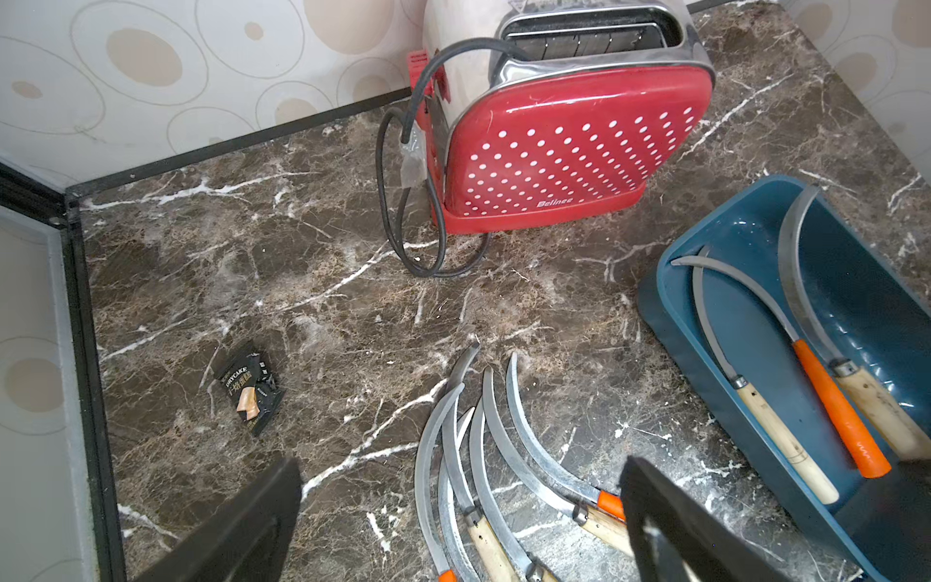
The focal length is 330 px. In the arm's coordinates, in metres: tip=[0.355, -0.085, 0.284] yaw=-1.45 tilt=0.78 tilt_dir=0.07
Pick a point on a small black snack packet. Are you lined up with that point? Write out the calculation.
Small black snack packet: at (247, 379)
Where the gripper would land if lowered vertically: (448, 421)
Offset right in the image ≈ -0.210 m
Offset up in the image ≈ 0.041 m
Image right, in the arm's axes = (cos(yaw), sin(yaw)) = (cos(-1.45), sin(-1.45)) = (0.121, -0.993)
Image up, in the arm's axes = (-sin(yaw), cos(yaw)) = (0.993, 0.121)
Move = offset right · image right + offset up · image up = -0.210 · (0.121, -0.993) + 0.041 · (0.993, 0.121) = (0.015, 0.213) m
Goal = tip + move = (0.355, -0.085) + (0.015, 0.213) = (0.370, 0.128) m
Length of the move = √(0.015² + 0.213²) = 0.214 m
Lined up (within 0.02 m)? 0.214 ≥ 0.02, so no
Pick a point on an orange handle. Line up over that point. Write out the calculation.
Orange handle: at (609, 502)
Where the gripper would land if lowered vertically: (448, 421)
Offset right in the image ≈ 0.168 m
Offset up in the image ≈ -0.074 m
Image right, in the arm's axes = (cos(yaw), sin(yaw)) = (cos(-1.45), sin(-1.45)) = (0.121, -0.993)
Image up, in the arm's axes = (-sin(yaw), cos(yaw)) = (0.993, 0.121)
Move = offset right · image right + offset up · image up = 0.168 · (0.121, -0.993) + (-0.074) · (0.993, 0.121) = (-0.053, -0.176) m
Goal = tip + move = (0.355, -0.085) + (-0.053, -0.176) = (0.302, -0.261) m
Length of the move = √((-0.053)² + (-0.176)²) = 0.184 m
Lined up before moving (within 0.02 m)? 0.184 ≥ 0.02, so no
